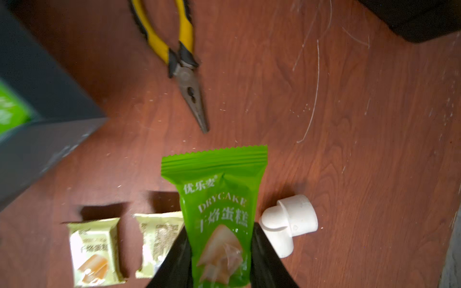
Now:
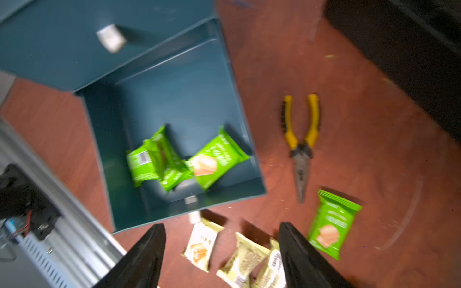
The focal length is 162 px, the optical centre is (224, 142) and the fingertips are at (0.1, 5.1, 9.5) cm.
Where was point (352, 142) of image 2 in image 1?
[238, 24]
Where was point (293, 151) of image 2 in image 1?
[169, 65]
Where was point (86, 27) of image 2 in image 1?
out of view
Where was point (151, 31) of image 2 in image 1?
out of view
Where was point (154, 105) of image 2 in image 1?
out of view
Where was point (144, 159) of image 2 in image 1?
out of view
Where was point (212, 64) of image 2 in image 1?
out of view
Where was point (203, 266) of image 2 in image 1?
[111, 281]
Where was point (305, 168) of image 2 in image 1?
[193, 82]
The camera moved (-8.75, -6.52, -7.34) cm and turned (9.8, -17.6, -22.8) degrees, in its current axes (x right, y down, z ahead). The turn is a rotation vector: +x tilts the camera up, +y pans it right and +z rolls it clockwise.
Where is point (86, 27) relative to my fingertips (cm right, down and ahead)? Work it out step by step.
In image 1: out of view, so can't triangulate
Estimated depth ≈ 12.1 cm
Right of the camera ≈ -10.4 cm
Down from the camera ≈ -8.0 cm
From the fingertips = (right, down, depth) − fingertips = (-10.4, -8.0, 12.1) − (0.1, 5.1, 9.5) = (-10.5, -13.1, 2.6) cm
Between the fingers? no
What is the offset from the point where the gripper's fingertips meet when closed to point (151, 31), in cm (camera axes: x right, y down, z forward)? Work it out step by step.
In image 1: out of view, so can't triangulate
Estimated depth ≈ 14.1 cm
Right of the camera ≈ -6.4 cm
Down from the camera ≈ -9.0 cm
From the fingertips = (right, down, depth) − fingertips = (-6.4, -9.0, 14.1) − (0.1, 5.1, 9.5) = (-6.5, -14.1, 4.6) cm
Between the fingers? no
